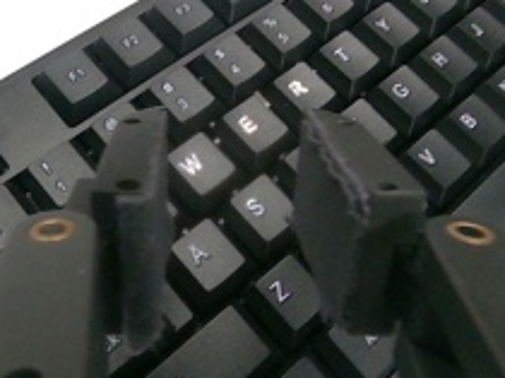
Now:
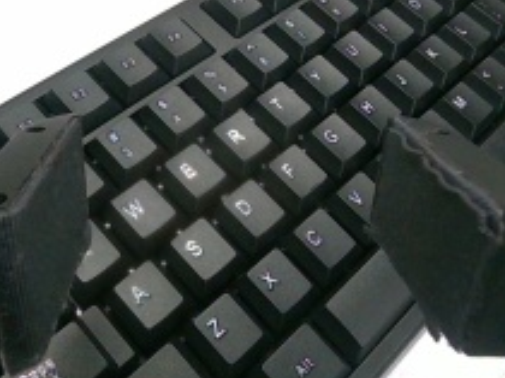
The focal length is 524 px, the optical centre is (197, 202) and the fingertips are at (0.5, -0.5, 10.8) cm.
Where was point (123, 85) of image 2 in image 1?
[177, 33]
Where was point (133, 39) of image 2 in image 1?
out of view
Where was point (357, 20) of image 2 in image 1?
out of view
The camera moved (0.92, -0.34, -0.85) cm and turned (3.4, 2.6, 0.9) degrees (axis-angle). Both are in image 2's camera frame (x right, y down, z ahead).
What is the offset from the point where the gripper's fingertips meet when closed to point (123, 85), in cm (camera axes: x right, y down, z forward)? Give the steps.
In image 1: (177, 33)
Lens distortion: small
With the camera's turn undone = (177, 33) rotated by (-3.4, -2.6, -0.9) degrees = (151, 67)
Shift in x = 151 - 123 = 28 px
Pixels from centre = 151 - 197 = -46 px
Depth = (focal length × move right - pixels from centre × move ahead) / shift = (524 × 0.92 - (-46) × (-0.85)) / 28 = (482.08 - 39.1) / 28 = 442.98 / 28 = 15.8 cm
Right of the camera = (x - centre x) × depth / focal length = (123 - 197) × 15.8 / 524 = -2.2 cm
Down from the camera = (y - centre y) × depth / focal length = (85 - 202) × 15.8 / 524 = -3.5 cm
From the fingertips = (right, down, depth) - fingertips = (-2.2, -3.5, 15.8) - (0.5, -0.5, 10.8) = (-2.7, -3.0, 5.0) cm
Between the fingers? no
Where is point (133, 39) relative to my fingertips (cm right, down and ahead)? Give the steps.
In image 1: out of view, so can't triangulate
Estimated depth ≈ 17.0 cm
Right of the camera = (x - centre x) × depth / focal length = (133 - 197) × 17.0 / 524 = -2.1 cm
Down from the camera = (y - centre y) × depth / focal length = (39 - 202) × 17.0 / 524 = -5.3 cm
From the fingertips = (right, down, depth) - fingertips = (-2.1, -5.3, 17.0) - (0.5, -0.5, 10.8) = (-2.6, -4.8, 6.2) cm
Between the fingers? no
